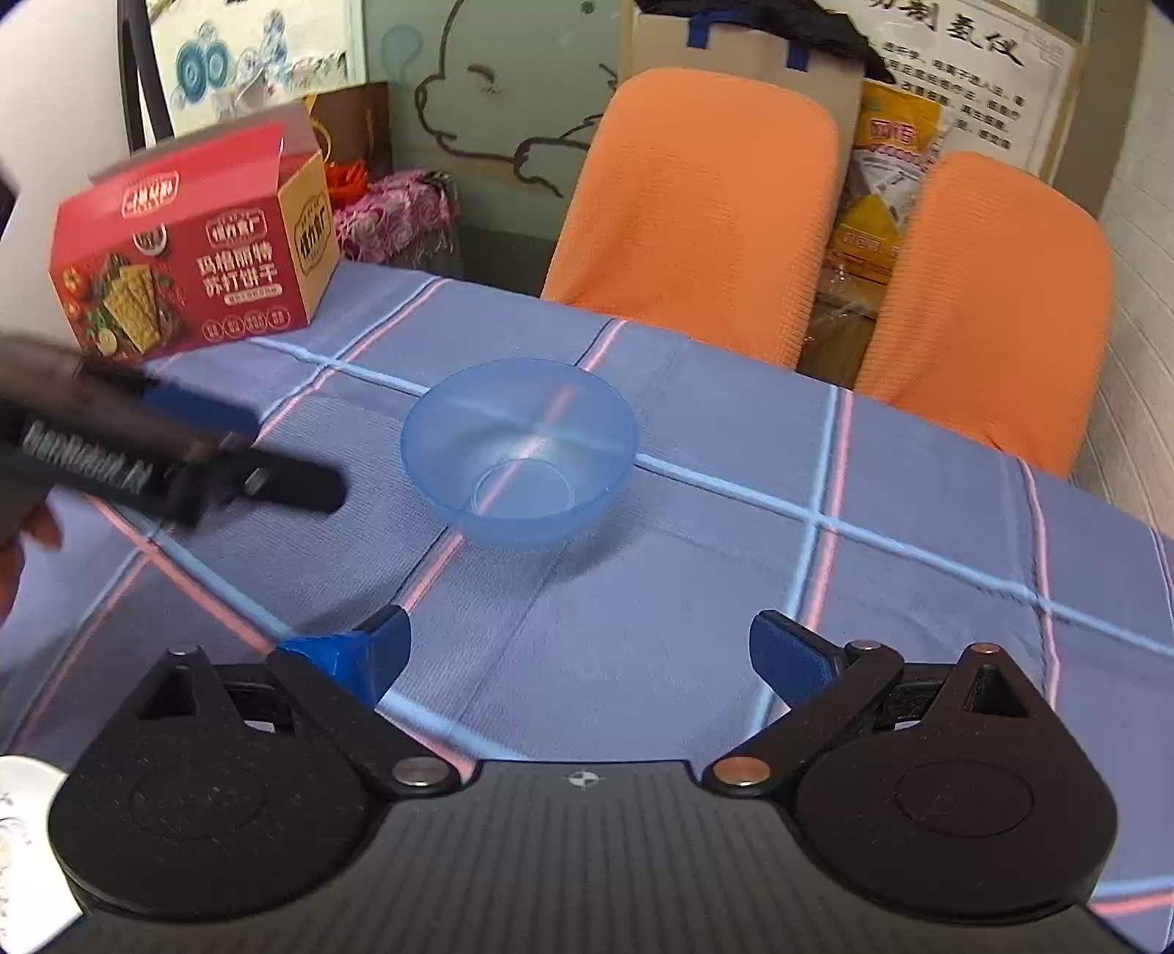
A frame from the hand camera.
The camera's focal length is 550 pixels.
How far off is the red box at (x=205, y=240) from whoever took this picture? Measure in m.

0.287 metres

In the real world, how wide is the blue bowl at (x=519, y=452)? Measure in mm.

99 millimetres

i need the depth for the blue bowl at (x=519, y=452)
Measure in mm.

274 millimetres

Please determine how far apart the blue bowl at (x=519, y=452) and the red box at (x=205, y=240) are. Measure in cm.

27.8 centimetres

